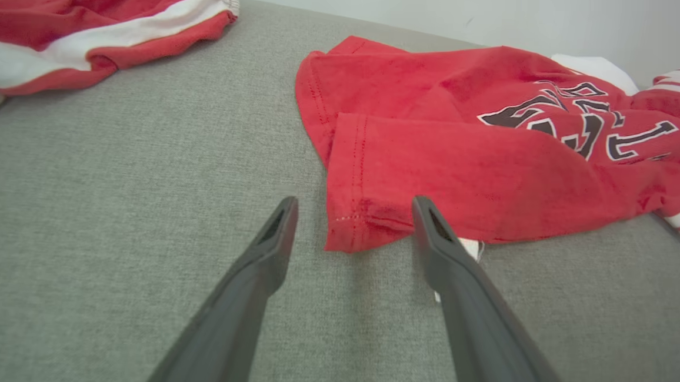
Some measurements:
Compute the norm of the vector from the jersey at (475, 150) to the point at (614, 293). around 4.5 in
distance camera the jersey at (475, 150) around 6.0 in
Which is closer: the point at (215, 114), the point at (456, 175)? the point at (456, 175)
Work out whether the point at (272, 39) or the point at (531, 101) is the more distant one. the point at (272, 39)
